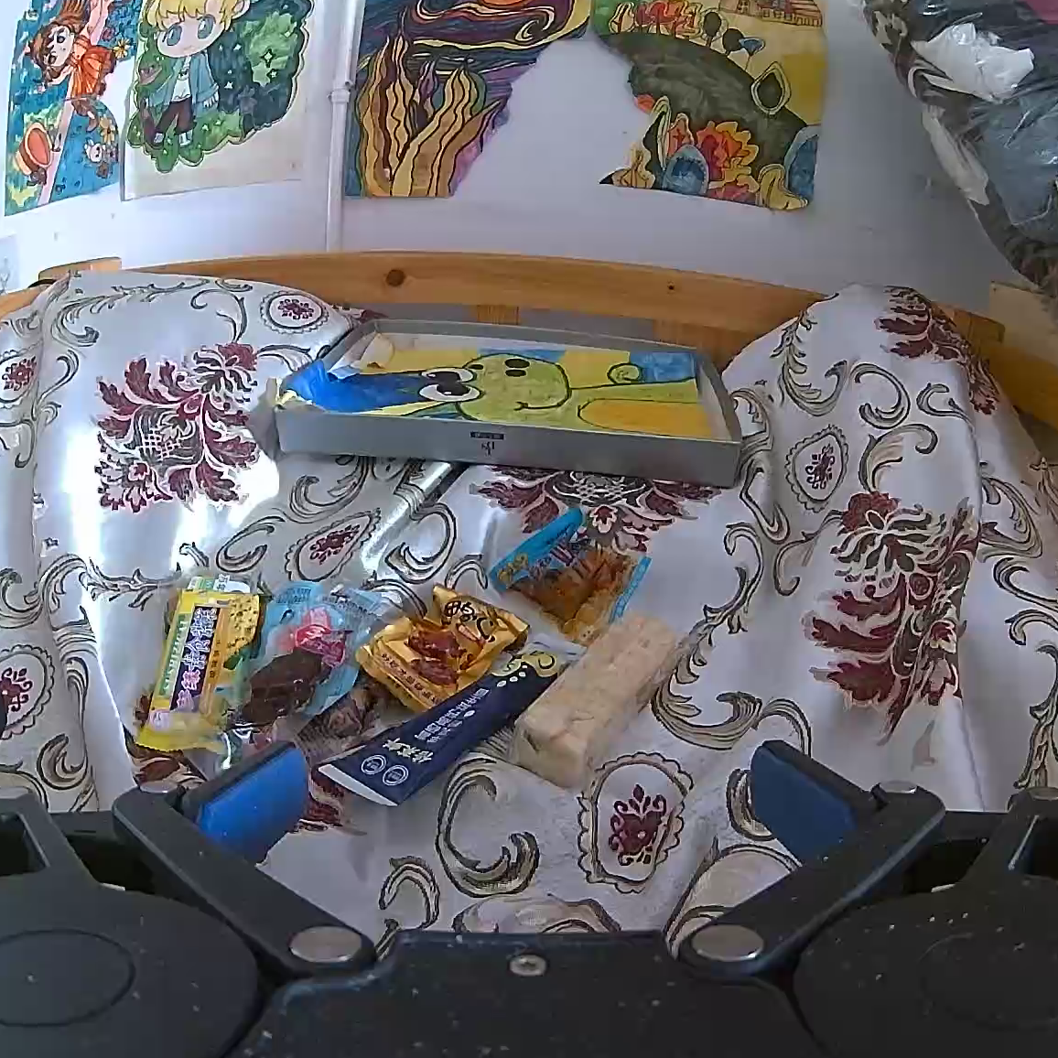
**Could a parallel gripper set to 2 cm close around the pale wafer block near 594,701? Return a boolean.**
false

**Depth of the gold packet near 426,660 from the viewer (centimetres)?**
38.2

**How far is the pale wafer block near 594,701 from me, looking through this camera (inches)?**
12.8

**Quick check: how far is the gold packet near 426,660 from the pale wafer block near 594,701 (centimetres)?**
10.7

